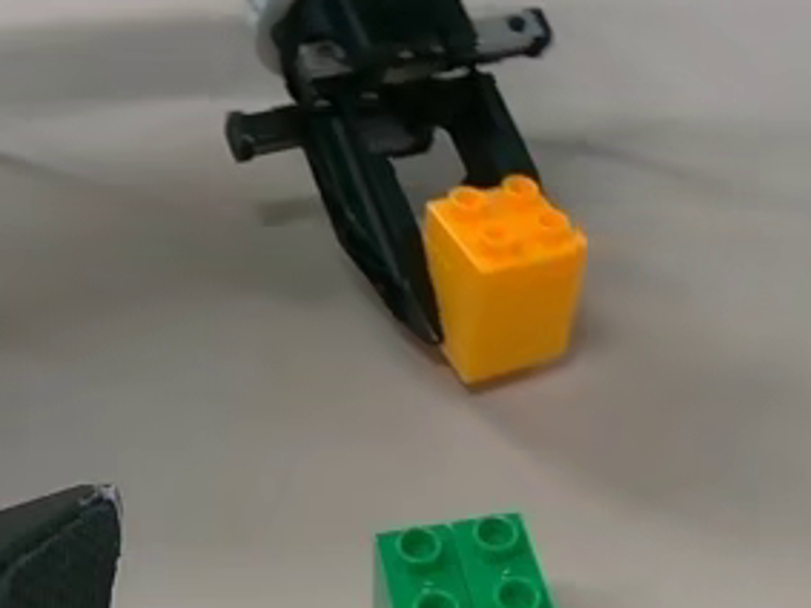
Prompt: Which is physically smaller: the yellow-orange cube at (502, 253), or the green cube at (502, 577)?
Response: The green cube

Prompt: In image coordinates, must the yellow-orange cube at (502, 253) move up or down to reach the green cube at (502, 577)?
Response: Down

